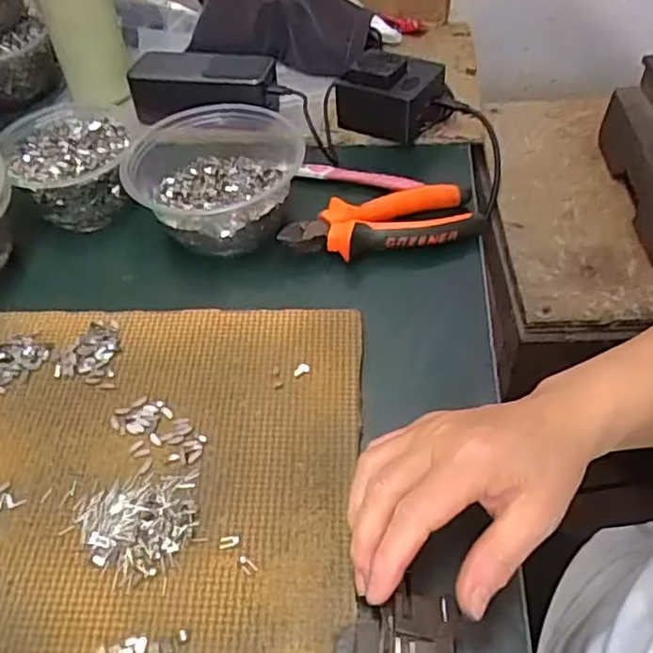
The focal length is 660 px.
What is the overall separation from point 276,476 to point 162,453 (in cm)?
7.0

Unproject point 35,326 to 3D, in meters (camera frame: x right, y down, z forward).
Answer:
(-0.202, 0.000, 0.457)

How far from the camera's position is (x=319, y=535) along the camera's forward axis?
1.145 ft

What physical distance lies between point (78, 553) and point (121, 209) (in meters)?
0.288

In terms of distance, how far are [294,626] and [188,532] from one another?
7.6 cm

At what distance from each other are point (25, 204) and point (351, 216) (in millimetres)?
260

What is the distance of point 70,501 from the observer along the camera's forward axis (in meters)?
0.372

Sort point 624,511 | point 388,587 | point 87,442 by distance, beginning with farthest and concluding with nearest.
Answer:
point 624,511
point 87,442
point 388,587

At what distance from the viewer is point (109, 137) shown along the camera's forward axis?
1.775 feet

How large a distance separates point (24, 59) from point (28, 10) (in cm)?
6.4

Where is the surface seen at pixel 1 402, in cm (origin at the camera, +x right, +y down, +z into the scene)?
(-20.6, 4.8, 41.9)

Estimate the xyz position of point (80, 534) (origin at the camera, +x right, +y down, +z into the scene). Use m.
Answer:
(-0.133, 0.113, 0.356)

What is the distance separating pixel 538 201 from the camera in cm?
55.2

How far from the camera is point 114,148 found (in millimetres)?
530

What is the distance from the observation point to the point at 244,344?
17.09 inches

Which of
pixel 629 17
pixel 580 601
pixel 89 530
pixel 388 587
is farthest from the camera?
pixel 629 17

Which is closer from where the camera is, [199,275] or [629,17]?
[199,275]

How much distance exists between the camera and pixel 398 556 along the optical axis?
30.6 centimetres

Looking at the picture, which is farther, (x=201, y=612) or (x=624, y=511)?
(x=624, y=511)

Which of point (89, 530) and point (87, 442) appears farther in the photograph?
point (87, 442)

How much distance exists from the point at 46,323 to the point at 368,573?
0.286 meters

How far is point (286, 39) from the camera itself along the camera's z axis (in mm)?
646

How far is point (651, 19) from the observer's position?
69.9 centimetres
